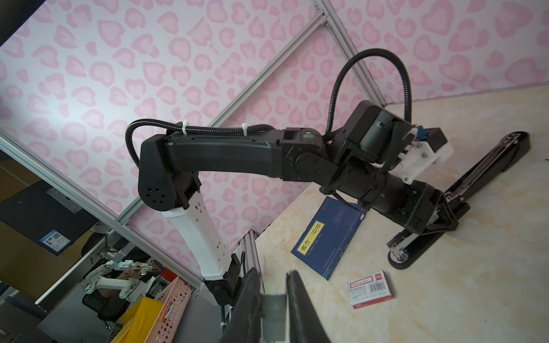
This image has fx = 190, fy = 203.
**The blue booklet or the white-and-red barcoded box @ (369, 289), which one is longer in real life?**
The blue booklet

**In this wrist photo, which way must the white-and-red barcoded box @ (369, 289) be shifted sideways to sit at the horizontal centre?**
Left

